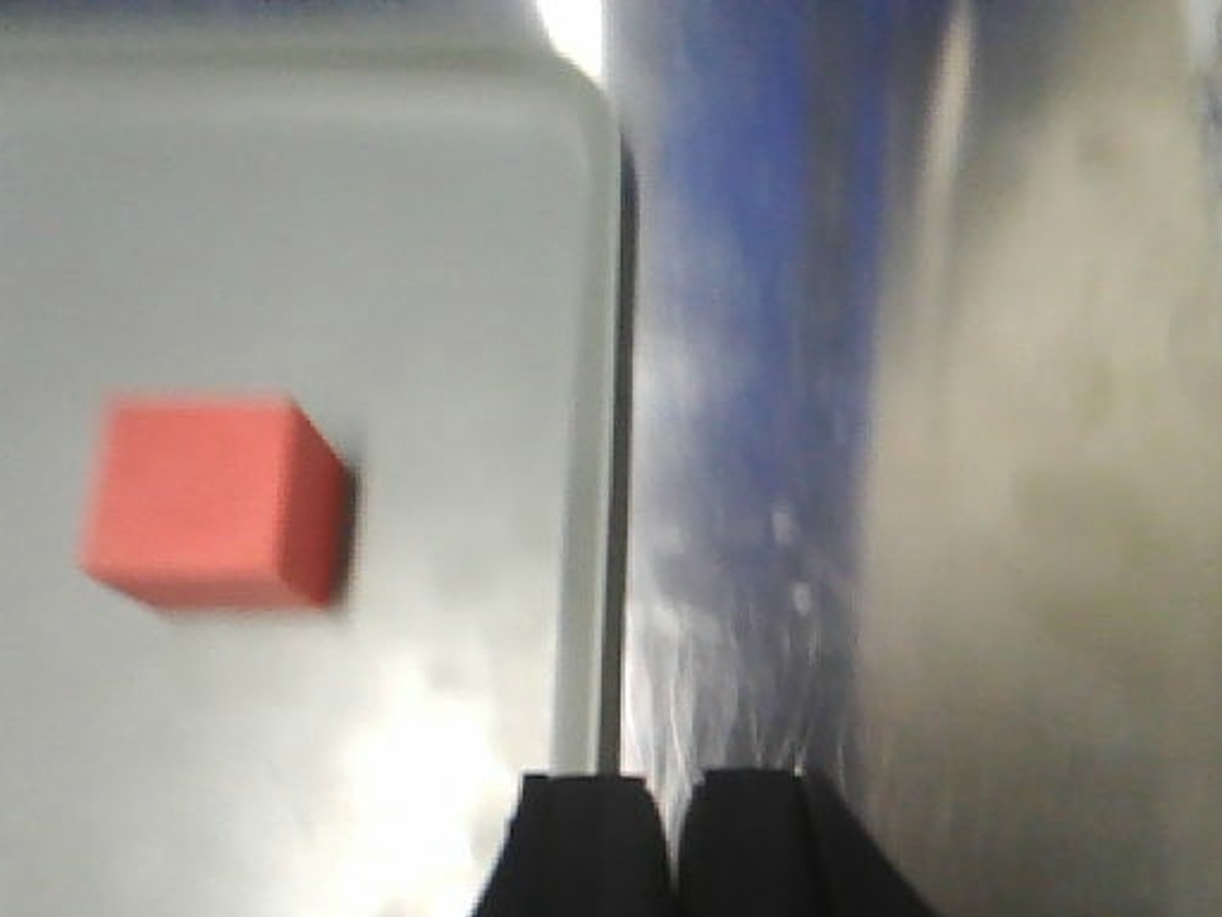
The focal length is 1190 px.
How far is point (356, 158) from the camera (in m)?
0.28
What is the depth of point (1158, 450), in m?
0.25
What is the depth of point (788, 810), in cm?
10.6
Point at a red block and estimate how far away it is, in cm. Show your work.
Location: (220, 495)
Opposite edges: (91, 502), (344, 502)
Span in pixels = 344 - 91 = 253 px
True span ≈ 4.7 cm
Depth = focal length × true span / span in pixels = 1190 × 4.7 / 253 = 22.1 cm
